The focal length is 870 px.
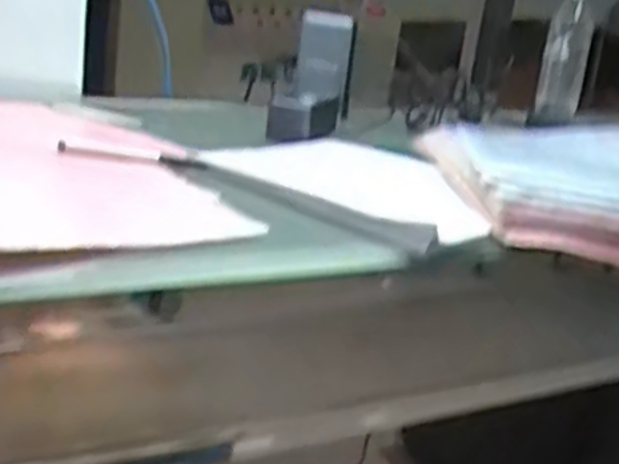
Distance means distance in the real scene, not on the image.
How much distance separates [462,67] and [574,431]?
563 millimetres

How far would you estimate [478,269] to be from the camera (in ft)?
2.315

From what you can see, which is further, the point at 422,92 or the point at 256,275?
the point at 422,92

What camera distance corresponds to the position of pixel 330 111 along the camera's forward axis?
1.033 metres

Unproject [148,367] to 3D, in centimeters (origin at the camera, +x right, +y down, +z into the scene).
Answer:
(-11.5, 9.7, 62.1)

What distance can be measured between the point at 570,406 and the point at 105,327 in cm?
77.3

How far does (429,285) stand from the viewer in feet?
2.291

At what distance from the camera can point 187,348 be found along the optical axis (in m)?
0.632

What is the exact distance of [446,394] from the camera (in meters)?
0.756

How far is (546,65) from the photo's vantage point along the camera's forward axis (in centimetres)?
137.2

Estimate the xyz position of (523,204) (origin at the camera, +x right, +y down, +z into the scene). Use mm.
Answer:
(181, -24, 725)

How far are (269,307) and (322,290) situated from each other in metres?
0.044

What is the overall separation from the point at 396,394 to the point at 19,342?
33.1cm

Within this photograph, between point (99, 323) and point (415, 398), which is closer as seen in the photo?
point (99, 323)

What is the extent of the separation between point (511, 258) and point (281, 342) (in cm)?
20.5

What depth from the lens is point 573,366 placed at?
2.604 feet

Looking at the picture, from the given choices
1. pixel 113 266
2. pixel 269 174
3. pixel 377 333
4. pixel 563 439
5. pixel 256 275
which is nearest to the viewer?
pixel 113 266

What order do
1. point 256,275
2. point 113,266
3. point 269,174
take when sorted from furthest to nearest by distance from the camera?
point 269,174 → point 256,275 → point 113,266

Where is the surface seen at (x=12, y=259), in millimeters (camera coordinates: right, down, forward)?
(-181, 17, 533)

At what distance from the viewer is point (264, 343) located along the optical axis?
66.7cm

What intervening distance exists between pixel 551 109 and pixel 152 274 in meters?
0.972

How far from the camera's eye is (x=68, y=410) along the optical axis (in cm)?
58.9

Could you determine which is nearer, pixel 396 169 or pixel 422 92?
pixel 396 169
